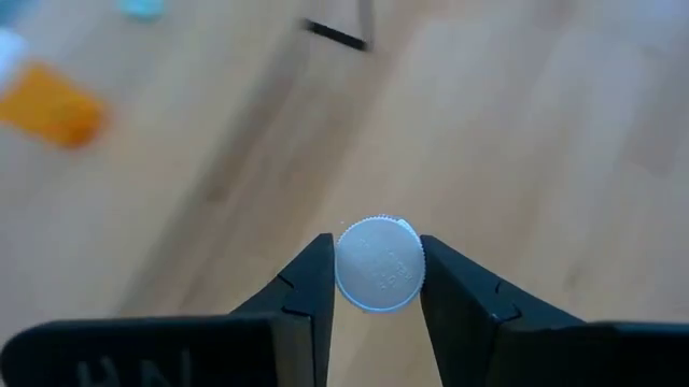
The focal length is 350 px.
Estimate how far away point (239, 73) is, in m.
0.227
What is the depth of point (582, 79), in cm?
35.9
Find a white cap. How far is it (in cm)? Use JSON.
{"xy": [379, 248], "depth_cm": 9.8}
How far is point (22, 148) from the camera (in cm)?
22.7
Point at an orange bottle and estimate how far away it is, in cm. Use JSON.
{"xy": [51, 109], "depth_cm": 20.1}
